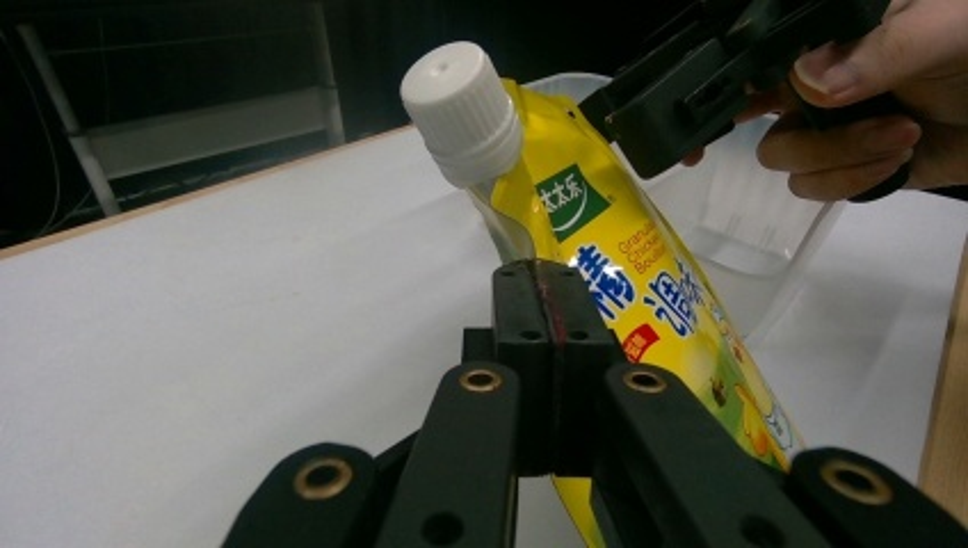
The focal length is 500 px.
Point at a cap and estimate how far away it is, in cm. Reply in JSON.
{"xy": [460, 110], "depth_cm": 12.0}
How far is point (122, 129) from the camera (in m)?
1.437
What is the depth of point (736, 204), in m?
0.370
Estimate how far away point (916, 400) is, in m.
0.252
